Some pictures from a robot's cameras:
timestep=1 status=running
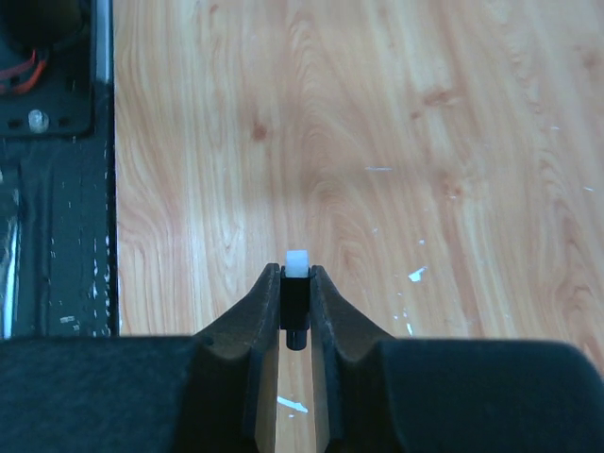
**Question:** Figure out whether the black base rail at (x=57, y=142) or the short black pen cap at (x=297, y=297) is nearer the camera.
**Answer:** short black pen cap

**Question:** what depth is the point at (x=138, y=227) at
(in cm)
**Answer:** 27.5

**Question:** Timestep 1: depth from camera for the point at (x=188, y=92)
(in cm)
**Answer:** 30.9

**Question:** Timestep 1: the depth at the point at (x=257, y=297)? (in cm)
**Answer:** 10.6

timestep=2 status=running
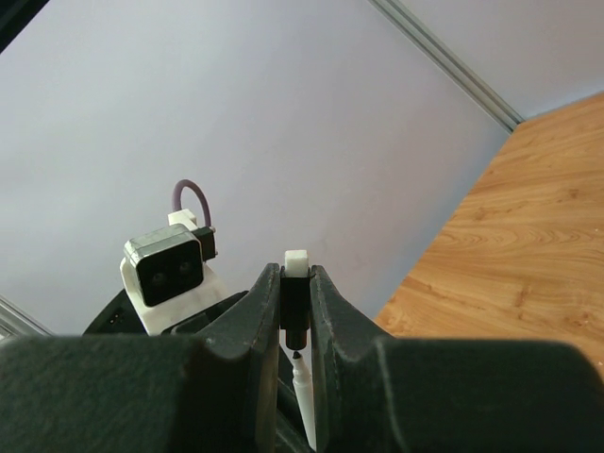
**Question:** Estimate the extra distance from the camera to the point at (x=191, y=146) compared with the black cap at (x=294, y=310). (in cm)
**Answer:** 63.9

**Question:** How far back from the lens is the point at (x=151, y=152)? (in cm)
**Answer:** 76.4

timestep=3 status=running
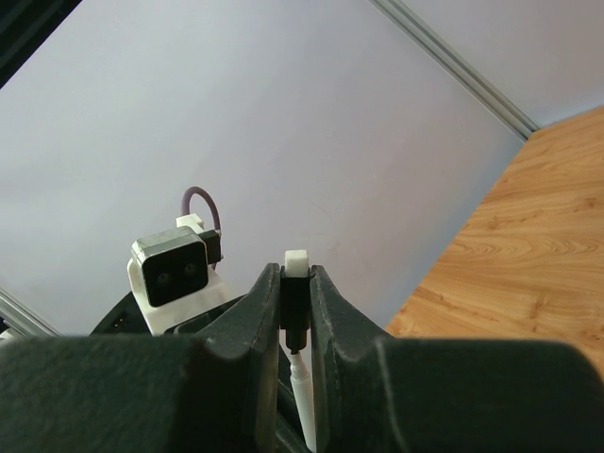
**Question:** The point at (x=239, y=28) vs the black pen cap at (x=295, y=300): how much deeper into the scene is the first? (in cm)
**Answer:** 65.9

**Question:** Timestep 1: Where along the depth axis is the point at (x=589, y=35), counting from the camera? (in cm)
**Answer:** 38.2

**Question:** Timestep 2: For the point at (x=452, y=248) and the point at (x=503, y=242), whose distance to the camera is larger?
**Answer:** point at (x=452, y=248)

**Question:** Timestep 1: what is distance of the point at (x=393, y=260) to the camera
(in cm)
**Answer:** 29.4

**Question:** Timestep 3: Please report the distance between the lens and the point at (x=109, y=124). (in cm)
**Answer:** 76.1

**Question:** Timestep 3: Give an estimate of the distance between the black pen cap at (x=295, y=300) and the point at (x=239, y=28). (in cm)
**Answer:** 81.2

